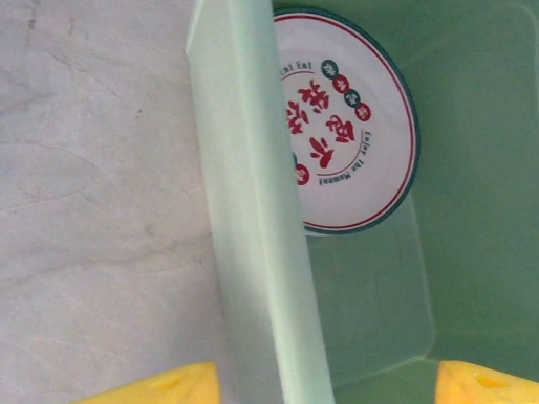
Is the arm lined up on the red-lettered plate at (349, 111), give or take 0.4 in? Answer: No.
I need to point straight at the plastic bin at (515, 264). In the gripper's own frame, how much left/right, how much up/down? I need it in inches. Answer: You'd move 6.0 in right and 3.8 in down.
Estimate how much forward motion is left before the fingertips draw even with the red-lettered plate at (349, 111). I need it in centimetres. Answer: 28.4 cm along the approach axis.
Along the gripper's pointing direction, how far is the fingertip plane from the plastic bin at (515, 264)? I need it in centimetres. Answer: Approximately 21.3 cm.
